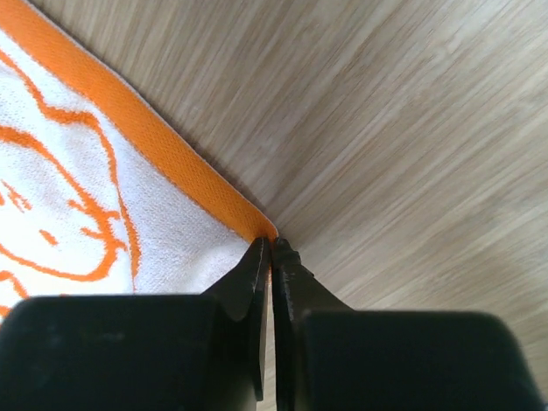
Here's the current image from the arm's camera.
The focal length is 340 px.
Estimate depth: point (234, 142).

Around 12.9 cm

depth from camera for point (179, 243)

Around 15.2 cm

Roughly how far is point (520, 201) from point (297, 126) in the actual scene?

Around 8.2 cm

